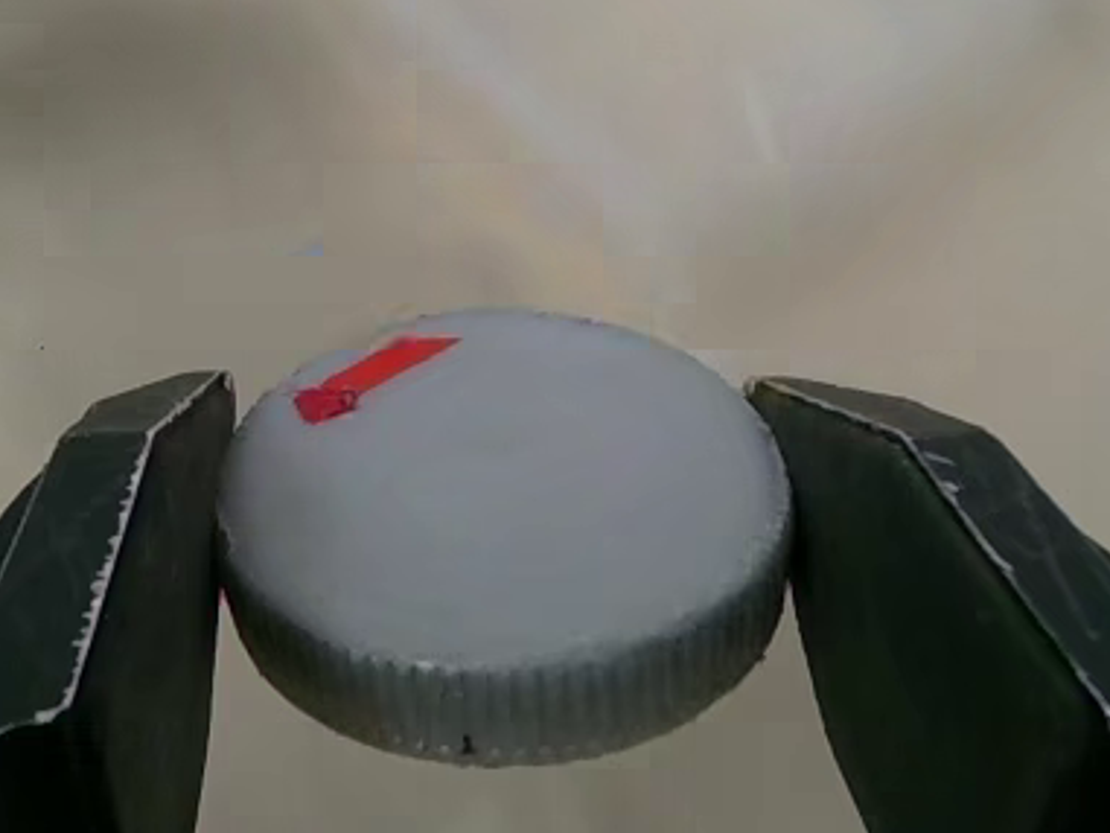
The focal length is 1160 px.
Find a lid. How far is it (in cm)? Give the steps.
Position in the image: (499, 525)
Edge pixels: (222, 537), (788, 537)
Size in the image = 788 - 222 = 566 px
True size: about 4.3 cm
Distance from the camera = focal length * true size / size in the image = 1160 * 4.3 / 566 = 8.8 cm
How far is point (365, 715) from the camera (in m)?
0.079
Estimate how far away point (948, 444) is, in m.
0.075
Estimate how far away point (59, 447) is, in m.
0.078
